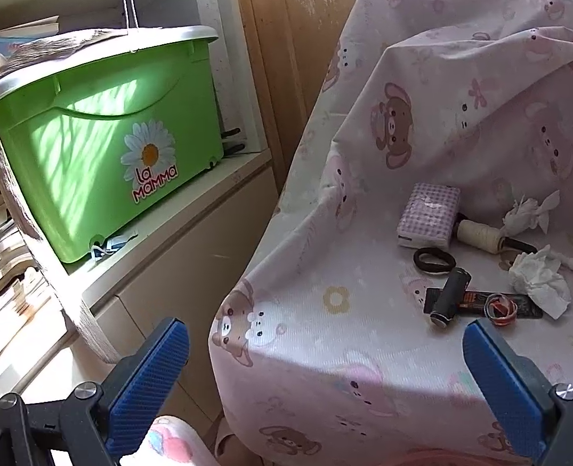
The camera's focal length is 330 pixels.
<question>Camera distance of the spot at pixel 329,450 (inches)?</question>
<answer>14</answer>
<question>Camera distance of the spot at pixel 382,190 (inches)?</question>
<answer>14</answer>
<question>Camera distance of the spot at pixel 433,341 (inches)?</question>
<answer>8</answer>
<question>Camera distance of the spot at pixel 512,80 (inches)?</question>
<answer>9</answer>
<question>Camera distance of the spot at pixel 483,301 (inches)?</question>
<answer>9</answer>
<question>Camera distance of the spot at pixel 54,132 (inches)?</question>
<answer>13</answer>
